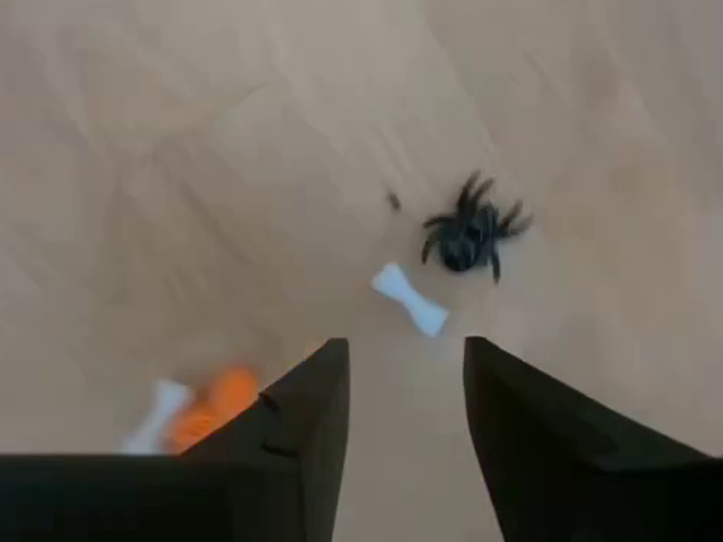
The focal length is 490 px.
range to the black spider from gripper tips: 2.3 inches
